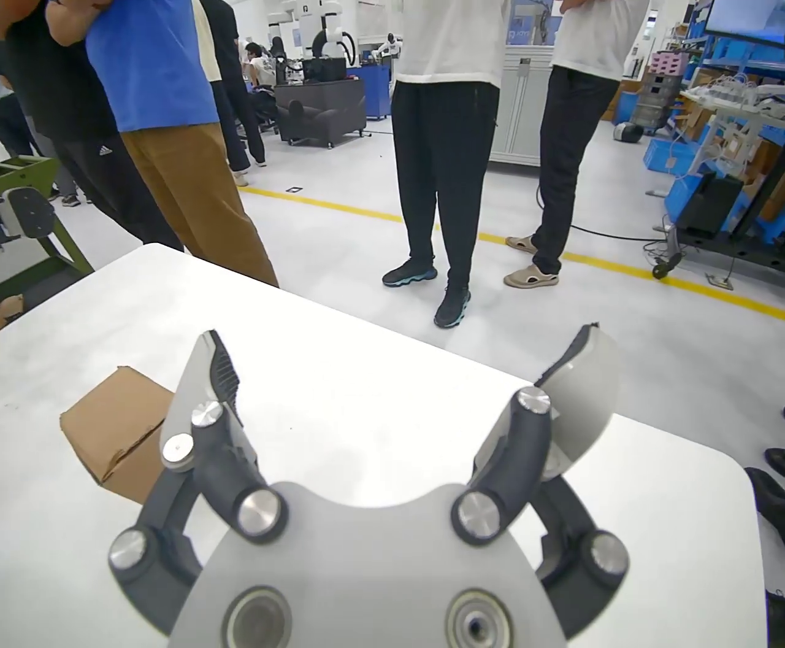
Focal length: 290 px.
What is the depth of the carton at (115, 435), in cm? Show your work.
Real size ≈ 8.4 cm
Endpoints: (92, 476), (148, 378)
Size in the image = √((148 - 92)² + (476 - 378)²) = 113 px
Distance = focal length × real size / size in the image = 290 × 8.4 / 113 = 21.6 cm
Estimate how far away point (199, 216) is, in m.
0.846
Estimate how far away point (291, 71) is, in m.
3.395
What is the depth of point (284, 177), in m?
2.732
